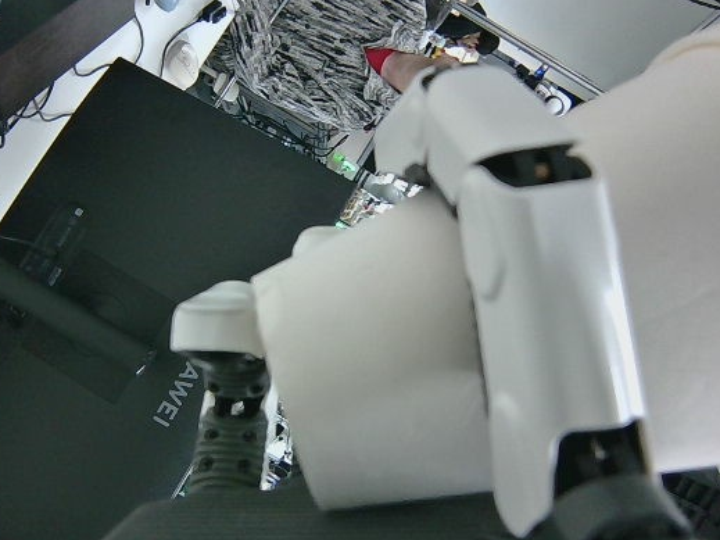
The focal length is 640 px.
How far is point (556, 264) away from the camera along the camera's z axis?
7.8 centimetres

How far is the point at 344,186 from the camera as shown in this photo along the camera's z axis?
2.270 ft

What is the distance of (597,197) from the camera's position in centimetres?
8.0

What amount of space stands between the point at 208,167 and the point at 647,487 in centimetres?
66.4

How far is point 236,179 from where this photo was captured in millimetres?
691

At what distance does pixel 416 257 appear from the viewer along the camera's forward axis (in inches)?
4.22

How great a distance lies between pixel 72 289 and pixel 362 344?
642 mm

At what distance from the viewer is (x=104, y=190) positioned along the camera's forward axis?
69.1cm

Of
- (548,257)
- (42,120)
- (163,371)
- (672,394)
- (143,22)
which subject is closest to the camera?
(548,257)

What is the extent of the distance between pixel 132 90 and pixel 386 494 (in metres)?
0.70

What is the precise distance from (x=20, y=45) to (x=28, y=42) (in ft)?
0.04

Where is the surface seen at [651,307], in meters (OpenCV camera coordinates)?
(0.043, 0.006, 0.096)

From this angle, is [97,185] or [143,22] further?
[143,22]

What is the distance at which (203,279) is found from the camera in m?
0.67

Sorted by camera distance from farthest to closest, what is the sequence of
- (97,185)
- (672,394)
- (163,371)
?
(97,185), (163,371), (672,394)

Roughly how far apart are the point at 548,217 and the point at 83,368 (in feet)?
2.16

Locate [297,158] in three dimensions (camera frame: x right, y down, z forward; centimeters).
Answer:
(-6.7, -12.0, 69.7)

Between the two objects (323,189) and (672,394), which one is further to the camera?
(323,189)

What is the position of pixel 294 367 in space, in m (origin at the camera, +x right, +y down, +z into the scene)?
(-0.011, 0.016, 0.107)

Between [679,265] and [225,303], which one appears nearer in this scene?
[679,265]

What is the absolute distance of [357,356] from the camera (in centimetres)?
10.4

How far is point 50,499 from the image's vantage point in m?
0.64

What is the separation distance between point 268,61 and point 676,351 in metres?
1.71
